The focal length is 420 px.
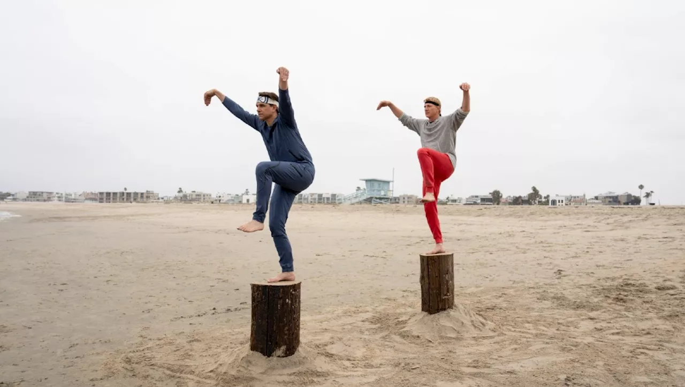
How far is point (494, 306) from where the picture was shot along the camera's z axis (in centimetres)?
588

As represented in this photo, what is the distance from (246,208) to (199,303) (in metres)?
27.3

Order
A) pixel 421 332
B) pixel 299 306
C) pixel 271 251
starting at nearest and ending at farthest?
pixel 299 306 → pixel 421 332 → pixel 271 251

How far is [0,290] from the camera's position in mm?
6801

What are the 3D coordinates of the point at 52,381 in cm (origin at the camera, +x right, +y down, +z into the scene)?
(-247, 160, 360)

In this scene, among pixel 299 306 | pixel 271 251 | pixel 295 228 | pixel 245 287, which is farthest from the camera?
pixel 295 228

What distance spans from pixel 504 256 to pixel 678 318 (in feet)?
16.3

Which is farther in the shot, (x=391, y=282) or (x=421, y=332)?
(x=391, y=282)

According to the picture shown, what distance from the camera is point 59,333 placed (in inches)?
193

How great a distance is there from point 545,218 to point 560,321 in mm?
14599

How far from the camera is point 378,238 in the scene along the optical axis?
44.1ft

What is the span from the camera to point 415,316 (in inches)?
205

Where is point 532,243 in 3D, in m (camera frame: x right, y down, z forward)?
(5.21, 1.37, 11.60)

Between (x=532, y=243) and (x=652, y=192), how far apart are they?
39.4 m

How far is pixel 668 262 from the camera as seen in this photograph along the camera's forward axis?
802cm

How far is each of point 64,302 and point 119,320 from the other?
1438 mm

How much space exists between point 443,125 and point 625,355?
3.07m

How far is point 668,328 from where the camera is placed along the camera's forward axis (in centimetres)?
463

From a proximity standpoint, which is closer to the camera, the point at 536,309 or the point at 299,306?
the point at 299,306

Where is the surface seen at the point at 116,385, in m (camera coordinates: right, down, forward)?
(-1.89, 1.60, 3.54)

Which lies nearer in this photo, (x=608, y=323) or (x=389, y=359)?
(x=389, y=359)

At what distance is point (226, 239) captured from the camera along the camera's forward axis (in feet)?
44.2

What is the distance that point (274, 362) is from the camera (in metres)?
3.77
